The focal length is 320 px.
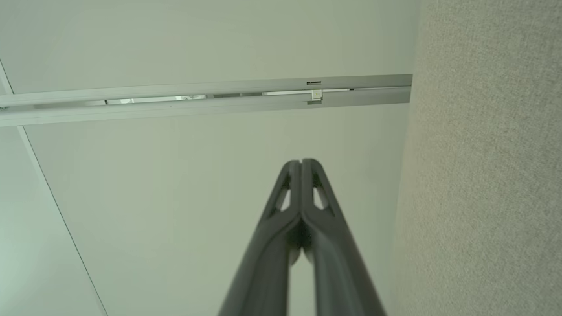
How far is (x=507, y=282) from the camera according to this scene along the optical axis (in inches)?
8.14

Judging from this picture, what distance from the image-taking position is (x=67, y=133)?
791 mm

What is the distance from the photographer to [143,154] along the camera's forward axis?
810 mm

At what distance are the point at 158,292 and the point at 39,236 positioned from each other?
0.38 m

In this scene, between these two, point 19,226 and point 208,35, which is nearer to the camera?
point 208,35

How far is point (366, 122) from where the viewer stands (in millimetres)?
748

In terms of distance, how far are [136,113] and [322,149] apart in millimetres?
453

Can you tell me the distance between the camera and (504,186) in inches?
7.97

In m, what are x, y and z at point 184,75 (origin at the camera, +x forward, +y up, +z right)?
(0.726, 0.189, -0.219)

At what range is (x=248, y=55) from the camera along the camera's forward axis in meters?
0.70

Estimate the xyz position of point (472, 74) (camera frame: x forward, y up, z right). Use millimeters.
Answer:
(229, 62, 142)

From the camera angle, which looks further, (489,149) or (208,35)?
(208,35)

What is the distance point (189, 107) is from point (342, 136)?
1.215 ft

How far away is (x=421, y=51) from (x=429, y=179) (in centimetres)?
13.1

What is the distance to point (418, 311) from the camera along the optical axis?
1.218ft

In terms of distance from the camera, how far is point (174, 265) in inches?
38.15

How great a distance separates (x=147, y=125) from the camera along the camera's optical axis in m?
0.78

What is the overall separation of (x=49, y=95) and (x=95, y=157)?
17.8cm

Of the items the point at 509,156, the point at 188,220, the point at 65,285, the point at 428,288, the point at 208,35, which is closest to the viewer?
the point at 509,156

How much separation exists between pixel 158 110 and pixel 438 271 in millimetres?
668

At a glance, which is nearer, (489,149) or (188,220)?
(489,149)

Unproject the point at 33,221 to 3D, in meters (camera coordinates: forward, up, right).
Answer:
(0.915, -0.180, -0.698)

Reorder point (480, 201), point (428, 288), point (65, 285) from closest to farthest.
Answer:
point (480, 201) < point (428, 288) < point (65, 285)
